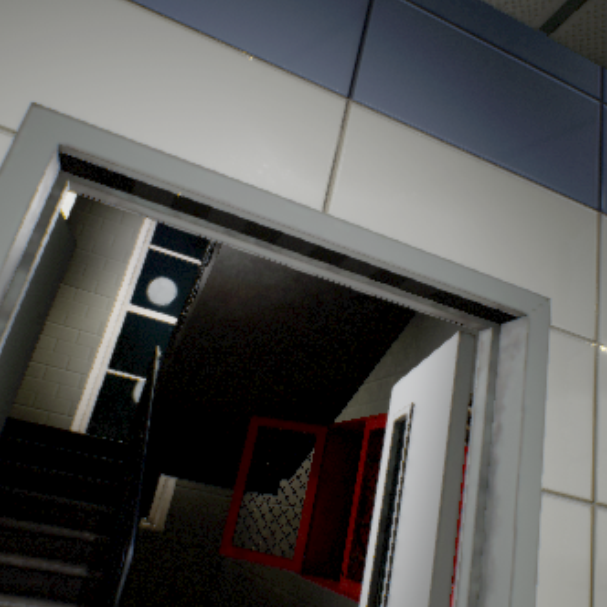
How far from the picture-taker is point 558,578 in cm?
160

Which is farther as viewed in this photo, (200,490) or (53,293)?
(200,490)

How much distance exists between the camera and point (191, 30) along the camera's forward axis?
64.9 inches

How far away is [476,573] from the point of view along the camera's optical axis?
5.34 feet

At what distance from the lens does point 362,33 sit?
6.14 ft

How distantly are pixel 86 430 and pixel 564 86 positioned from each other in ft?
21.7

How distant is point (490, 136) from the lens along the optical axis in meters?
1.95

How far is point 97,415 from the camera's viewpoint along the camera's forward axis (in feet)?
23.9

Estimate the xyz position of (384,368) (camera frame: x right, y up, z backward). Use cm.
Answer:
(64, -49, -451)

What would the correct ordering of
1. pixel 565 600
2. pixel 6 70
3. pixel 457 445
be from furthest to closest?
pixel 457 445 → pixel 565 600 → pixel 6 70

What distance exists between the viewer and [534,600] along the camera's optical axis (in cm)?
152

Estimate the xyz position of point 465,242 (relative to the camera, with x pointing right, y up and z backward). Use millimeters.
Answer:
(508, 194, -1793)

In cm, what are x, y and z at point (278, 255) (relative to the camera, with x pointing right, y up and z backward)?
(-7, 14, -168)

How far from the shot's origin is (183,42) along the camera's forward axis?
64.2 inches

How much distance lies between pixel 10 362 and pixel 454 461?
1339 mm

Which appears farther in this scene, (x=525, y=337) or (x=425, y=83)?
(x=425, y=83)

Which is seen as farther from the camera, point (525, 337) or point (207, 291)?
point (207, 291)

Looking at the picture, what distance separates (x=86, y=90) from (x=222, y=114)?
35 centimetres

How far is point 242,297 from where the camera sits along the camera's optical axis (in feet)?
13.8

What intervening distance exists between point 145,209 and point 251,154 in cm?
32

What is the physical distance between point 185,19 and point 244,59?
0.19m

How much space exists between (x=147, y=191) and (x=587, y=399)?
145 cm

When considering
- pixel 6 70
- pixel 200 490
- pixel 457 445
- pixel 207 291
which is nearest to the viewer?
pixel 6 70
